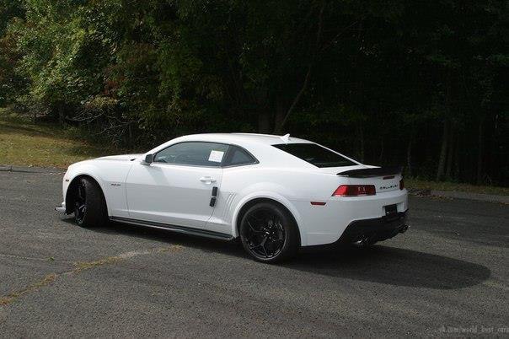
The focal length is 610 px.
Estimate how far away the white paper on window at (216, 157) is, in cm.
755.1
